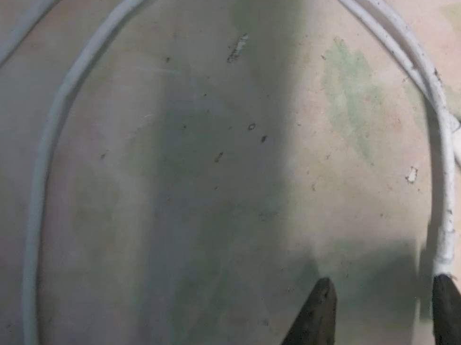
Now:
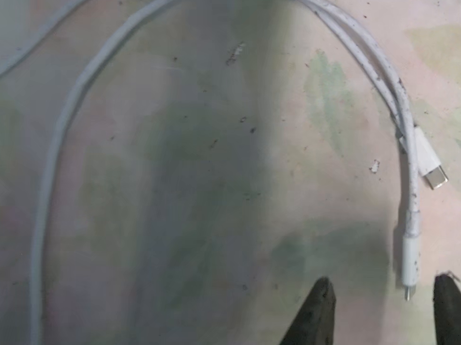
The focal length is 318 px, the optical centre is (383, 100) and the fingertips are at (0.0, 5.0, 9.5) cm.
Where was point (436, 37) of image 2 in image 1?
out of view
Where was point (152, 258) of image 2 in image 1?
[158, 292]
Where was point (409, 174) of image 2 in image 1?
[444, 184]
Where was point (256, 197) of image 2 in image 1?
[272, 217]
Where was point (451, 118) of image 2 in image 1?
out of view
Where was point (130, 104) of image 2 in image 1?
[120, 115]
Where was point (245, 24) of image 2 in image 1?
[247, 13]
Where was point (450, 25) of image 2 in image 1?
out of view
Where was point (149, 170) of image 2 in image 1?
[147, 191]
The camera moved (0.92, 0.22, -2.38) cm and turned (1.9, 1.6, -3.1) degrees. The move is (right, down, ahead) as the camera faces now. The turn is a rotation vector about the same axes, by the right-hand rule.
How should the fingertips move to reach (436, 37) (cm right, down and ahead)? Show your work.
Same point in image 1: out of view, so can't triangulate
Estimated depth ≈ 13.6 cm
Right of the camera ≈ 2.3 cm
Down from the camera ≈ -2.5 cm
From the fingertips = (right, down, depth) - fingertips = (2.3, -2.5, 13.6) - (0.0, 5.0, 9.5) = (2.3, -7.5, 4.1) cm
Would closing now pinch that exact spot? no
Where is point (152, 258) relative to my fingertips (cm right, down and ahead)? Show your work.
Same point in image 1: (158, 292)
Lens distortion: small
With the camera's turn undone = (158, 292) rotated by (-1.9, -1.6, 3.1) degrees = (129, 298)
Disparity in y = 298 - 258 = 40 px
Pixels from centre = 298 - 100 = 198 px
Depth = (focal length · move down - pixels from centre · move ahead) / disparity = (318 · 0.22 - 198 · (-2.38)) / 40 = (69.96 - (-471.24)) / 40 = 541.2 / 40 = 13.5 cm
Right of the camera ≈ -9.8 cm
Down from the camera ≈ 6.3 cm
From the fingertips = (right, down, depth) - fingertips = (-9.8, 6.3, 13.5) - (0.0, 5.0, 9.5) = (-9.8, 1.3, 4.0) cm
Would closing now pinch that exact spot? no
